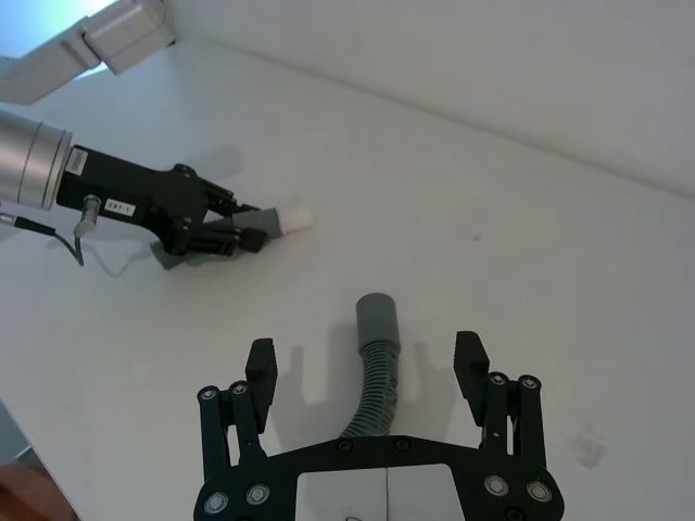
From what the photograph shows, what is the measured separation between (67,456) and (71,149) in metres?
0.21

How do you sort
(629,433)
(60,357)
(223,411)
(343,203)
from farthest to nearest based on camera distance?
(343,203) > (60,357) > (629,433) > (223,411)

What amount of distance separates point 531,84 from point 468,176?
14.1 cm

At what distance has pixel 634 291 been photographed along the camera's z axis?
0.33 m

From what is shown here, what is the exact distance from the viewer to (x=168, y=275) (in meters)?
0.36

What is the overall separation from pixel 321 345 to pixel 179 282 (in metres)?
0.14

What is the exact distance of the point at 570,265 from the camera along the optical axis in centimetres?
34.6

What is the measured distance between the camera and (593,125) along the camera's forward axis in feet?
1.46

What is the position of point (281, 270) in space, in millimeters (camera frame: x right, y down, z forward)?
(-57, 9, 358)

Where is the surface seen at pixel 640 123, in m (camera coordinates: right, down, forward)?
(0.290, -0.137, 0.421)

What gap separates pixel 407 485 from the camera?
10.3 cm

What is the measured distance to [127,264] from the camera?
37.0 centimetres

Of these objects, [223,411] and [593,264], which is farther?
[593,264]

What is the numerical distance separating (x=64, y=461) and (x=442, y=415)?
0.24 m

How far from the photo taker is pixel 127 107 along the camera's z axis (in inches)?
21.83

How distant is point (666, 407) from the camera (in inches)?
10.85

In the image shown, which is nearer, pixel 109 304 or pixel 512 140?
pixel 109 304

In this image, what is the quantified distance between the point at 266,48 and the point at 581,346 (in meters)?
0.59

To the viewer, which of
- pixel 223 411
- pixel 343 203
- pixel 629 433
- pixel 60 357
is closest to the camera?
pixel 223 411

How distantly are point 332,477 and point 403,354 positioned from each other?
8.04 inches

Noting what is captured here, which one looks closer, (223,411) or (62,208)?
(223,411)

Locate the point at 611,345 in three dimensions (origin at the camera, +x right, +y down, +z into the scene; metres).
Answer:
(0.188, 0.061, 0.303)

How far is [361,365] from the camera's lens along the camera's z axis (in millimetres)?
302
